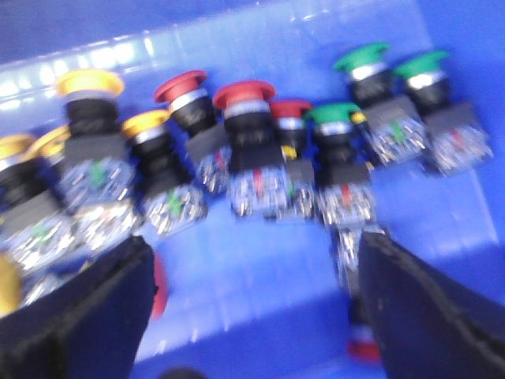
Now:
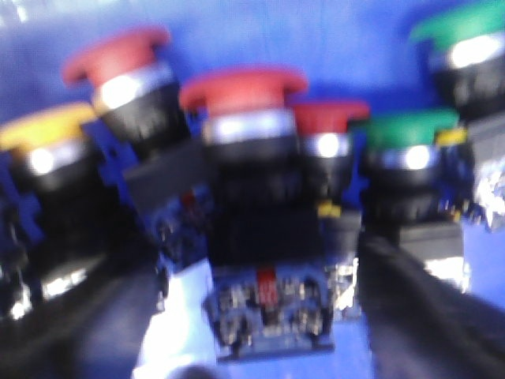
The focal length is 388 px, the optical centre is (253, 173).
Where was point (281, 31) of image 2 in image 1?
[264, 71]
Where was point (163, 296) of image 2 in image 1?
[205, 211]
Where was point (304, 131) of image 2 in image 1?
[277, 117]
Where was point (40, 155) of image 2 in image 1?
[141, 134]
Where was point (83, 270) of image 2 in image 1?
[163, 191]
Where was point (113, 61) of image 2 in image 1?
[178, 86]
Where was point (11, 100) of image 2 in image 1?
[120, 115]
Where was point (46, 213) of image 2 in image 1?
[145, 164]
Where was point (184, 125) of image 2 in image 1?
[213, 117]
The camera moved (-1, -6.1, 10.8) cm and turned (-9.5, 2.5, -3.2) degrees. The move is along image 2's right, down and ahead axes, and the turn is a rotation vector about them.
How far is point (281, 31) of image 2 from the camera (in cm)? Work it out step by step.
Match in image 1: (264, 71)
Lens distortion: small
With the camera's turn undone = (264, 71) rotated by (9.5, -2.5, 3.2) degrees = (255, -1)
Parallax in y = -1 − 31 = -32 px
Pixels from centre = -1 − 173 = -174 px
Depth = (focal length × move down − pixels from centre × move ahead) / parallax = (388 × (-6.1) − (-174) × 10.8) / (-32) = (-2366.8 − (-1879.2)) / (-32) = -487.6 / (-32) = 15.2 cm
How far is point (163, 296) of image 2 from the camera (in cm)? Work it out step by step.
Match in image 1: (205, 211)
Lens distortion: small
With the camera's turn undone = (205, 211) rotated by (9.5, -2.5, 3.2) degrees = (188, 143)
Parallax in y = 143 − 296 = -153 px
Pixels from centre = 143 − 173 = -30 px
Depth = (focal length × move down − pixels from centre × move ahead) / parallax = (388 × (-6.1) − (-30) × 10.8) / (-153) = (-2366.8 − (-324)) / (-153) = -2042.8 / (-153) = 13.4 cm
